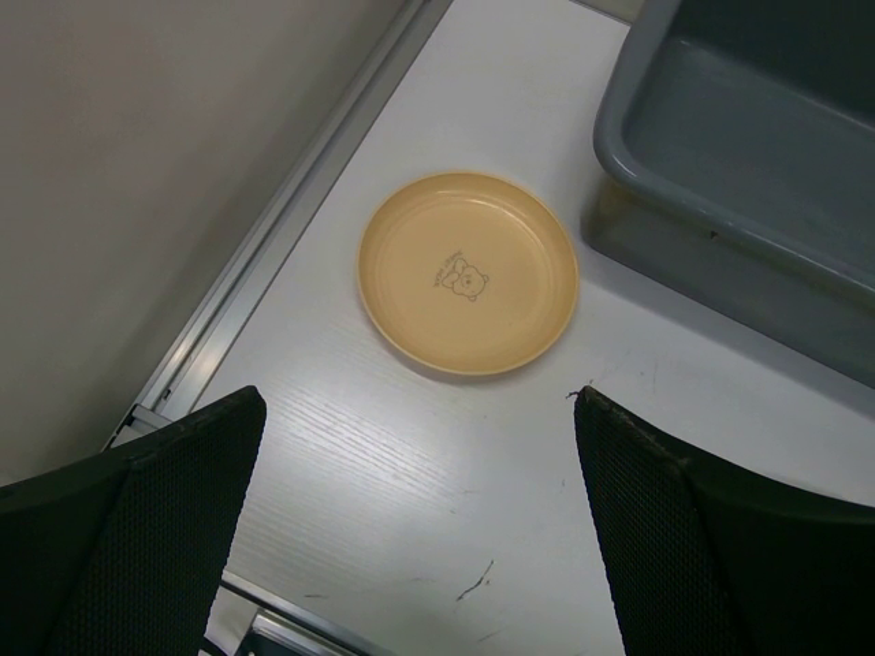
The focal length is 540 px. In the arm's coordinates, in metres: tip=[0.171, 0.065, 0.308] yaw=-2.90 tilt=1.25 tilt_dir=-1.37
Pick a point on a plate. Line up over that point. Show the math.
Plate: at (469, 276)
Going straight down, the gripper lands at: (388, 485)
Error right in the picture ≈ 0.066 m
Error up in the picture ≈ 0.185 m
Picture right, in the arm's axes = (cos(yaw), sin(yaw)) = (cos(-2.90), sin(-2.90)) = (-0.971, -0.239)
Picture up, in the arm's axes = (-sin(yaw), cos(yaw)) = (0.239, -0.971)
Move = error right · picture right + error up · picture up = 0.066 · (-0.971, -0.239) + 0.185 · (0.239, -0.971) = (-0.020, -0.195) m
Goal = tip + move = (0.171, 0.065) + (-0.020, -0.195) = (0.151, -0.130) m
Length of the move = √((-0.020)² + (-0.195)²) = 0.196 m
Lined up before the move (within 0.02 m)? 0.196 ≥ 0.02, so no
